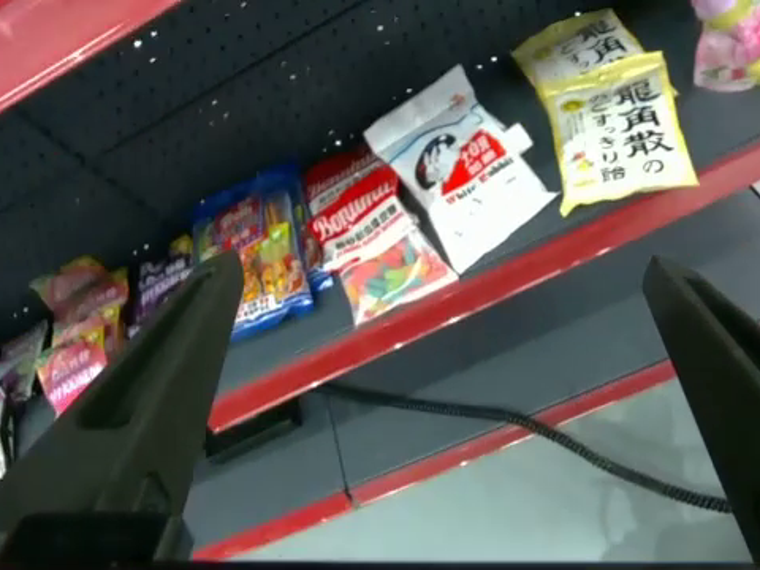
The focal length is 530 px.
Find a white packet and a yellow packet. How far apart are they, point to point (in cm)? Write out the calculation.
White packet: pixel (442, 141), depth ≈ 60.4 cm
Yellow packet: pixel (615, 119), depth ≈ 56.3 cm
Difference across the image ≈ 18.4 cm
Depth difference = 60.4 - 56.3 = 4.1 cm
Distance = √(difference across the image² + depth difference²) = √(18.4² + 4.1²) = 18.9 cm
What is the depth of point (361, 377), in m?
1.005
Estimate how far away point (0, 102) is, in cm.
26.6
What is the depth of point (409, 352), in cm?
99.3
